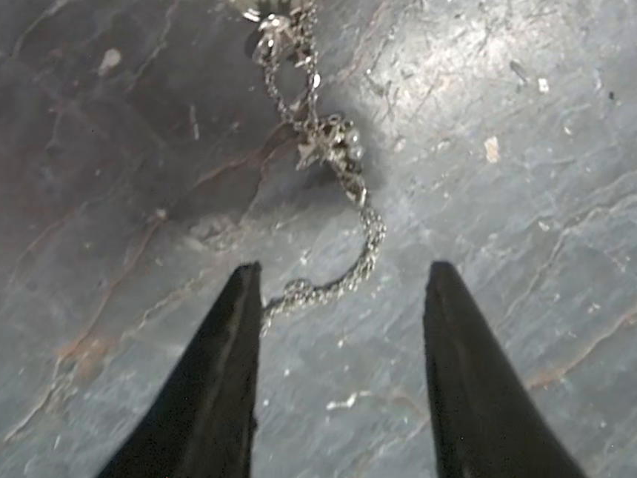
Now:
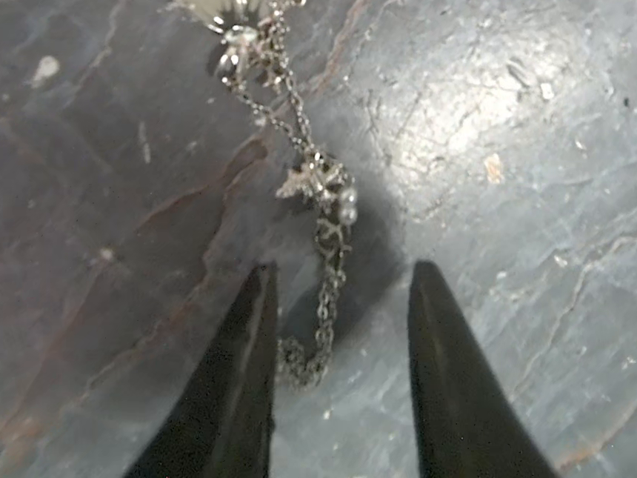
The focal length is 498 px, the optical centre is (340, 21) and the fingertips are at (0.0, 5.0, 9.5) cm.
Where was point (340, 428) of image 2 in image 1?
[351, 354]
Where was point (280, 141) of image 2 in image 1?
[310, 124]
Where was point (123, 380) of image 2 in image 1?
[173, 313]
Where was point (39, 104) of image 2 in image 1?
[105, 89]
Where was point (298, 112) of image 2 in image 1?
[326, 99]
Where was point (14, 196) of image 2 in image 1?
[83, 164]
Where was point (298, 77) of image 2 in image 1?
[328, 69]
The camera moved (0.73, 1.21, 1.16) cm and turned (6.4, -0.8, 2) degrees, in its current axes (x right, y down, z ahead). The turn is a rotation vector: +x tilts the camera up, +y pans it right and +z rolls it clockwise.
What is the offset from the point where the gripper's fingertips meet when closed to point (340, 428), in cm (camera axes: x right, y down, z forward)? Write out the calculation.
Same point in image 1: (351, 354)
Lens distortion: small
Corrected for the turn = (351, 354) rotated by (-6.4, 0.8, -2) degrees = (373, 441)
Shift in x = 373 - 340 = 33 px
Pixels from centre = 373 - 340 = 33 px
Depth = (focal length * move right - pixels from centre * move ahead) / shift = (498 * 0.73 - 33 * 1.16) / 33 = (363.54 - 38.28) / 33 = 325.26 / 33 = 9.9 cm
Right of the camera ~ 0.0 cm
Down from the camera ~ 7.6 cm
From the fingertips = (right, down, depth) - fingertips = (0.0, 7.6, 9.9) - (0.0, 5.0, 9.5) = (0.0, 2.6, 0.4) cm
Between the fingers? no
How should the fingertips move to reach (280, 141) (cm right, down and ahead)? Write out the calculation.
Same point in image 1: (310, 124)
Lens distortion: small
Corrected for the turn = (310, 124) rotated by (-6.4, 0.8, -2) degrees = (321, 184)
Shift in y = 184 - 141 = 43 px
Pixels from centre = 184 - 21 = 163 px
Depth = (focal length * move down - pixels from centre * move ahead) / shift = (498 * 1.21 - 163 * 1.16) / 43 = (602.58 - 189.08) / 43 = 413.5 / 43 = 9.6 cm
Right of the camera = (x - centre x) * depth / focal length = (280 - 340) * 9.6 / 498 = -1.2 cm
Down from the camera = (y - centre y) * depth / focal length = (141 - 21) * 9.6 / 498 = 2.3 cm
From the fingertips = (right, down, depth) - fingertips = (-1.2, 2.3, 9.6) - (0.0, 5.0, 9.5) = (-1.2, -2.7, 0.1) cm
Between the fingers? no
